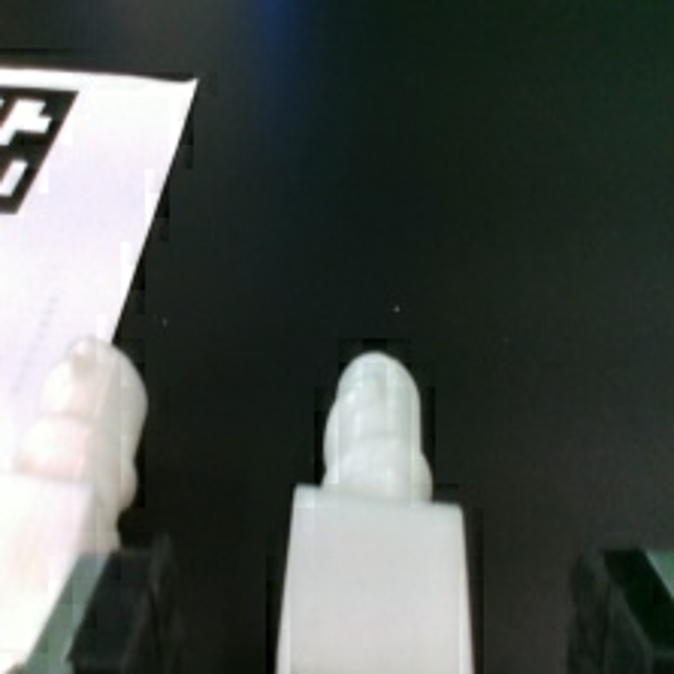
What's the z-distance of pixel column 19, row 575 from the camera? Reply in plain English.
The estimated depth of pixel column 19, row 575 from the camera is 0.079m.
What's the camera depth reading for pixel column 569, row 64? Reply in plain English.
The camera is separated from pixel column 569, row 64 by 0.217m.
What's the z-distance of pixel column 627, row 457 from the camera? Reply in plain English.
The depth of pixel column 627, row 457 is 0.127m.
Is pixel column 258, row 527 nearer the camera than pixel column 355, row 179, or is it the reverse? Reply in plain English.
Comparing how far pixel column 258, row 527 and pixel column 355, row 179 are from the camera, the nearer is pixel column 258, row 527.
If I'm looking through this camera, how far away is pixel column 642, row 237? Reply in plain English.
From the lens, pixel column 642, row 237 is about 0.165m away.
